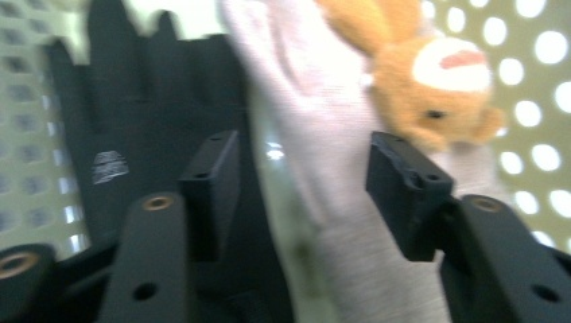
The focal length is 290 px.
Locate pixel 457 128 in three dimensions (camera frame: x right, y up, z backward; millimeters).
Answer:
(62, 12, -106)

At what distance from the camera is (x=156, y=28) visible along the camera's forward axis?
0.15 metres

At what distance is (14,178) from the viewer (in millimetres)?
125

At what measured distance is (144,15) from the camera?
16.3 cm

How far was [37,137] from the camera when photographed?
141 millimetres

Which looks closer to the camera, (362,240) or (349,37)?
(362,240)

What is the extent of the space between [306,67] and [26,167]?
134mm

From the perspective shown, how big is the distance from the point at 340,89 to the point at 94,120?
0.402ft

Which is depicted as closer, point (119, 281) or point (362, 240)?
point (119, 281)

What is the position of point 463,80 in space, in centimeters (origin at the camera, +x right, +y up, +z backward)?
(6.6, 3.0, -10.7)

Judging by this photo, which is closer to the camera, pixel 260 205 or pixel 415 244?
pixel 415 244

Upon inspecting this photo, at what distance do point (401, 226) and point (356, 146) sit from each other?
41 mm

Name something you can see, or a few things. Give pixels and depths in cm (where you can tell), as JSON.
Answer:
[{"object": "black glove", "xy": [136, 113], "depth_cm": 14.7}, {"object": "orange plush animal", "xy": [432, 81], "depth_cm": 11.0}, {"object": "white knitted glove", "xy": [303, 101]}]

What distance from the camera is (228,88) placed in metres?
0.15

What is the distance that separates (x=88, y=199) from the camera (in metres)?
0.14

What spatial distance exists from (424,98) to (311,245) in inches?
3.30

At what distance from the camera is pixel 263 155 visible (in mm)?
150

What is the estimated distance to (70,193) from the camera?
0.15 meters
